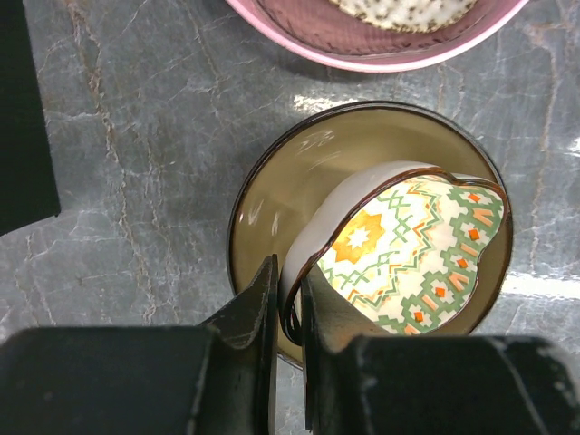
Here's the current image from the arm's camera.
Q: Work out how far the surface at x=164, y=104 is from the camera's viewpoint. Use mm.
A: Depth: 195 mm.
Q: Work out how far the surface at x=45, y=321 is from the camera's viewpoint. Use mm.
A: Depth: 217 mm.
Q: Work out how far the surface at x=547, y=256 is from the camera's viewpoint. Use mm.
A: Depth: 240 mm.
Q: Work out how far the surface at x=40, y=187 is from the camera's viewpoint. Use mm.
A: Depth: 185 mm.
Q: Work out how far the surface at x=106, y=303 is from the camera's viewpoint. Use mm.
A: Depth: 218 mm.
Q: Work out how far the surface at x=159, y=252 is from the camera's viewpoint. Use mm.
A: Depth: 214 mm.
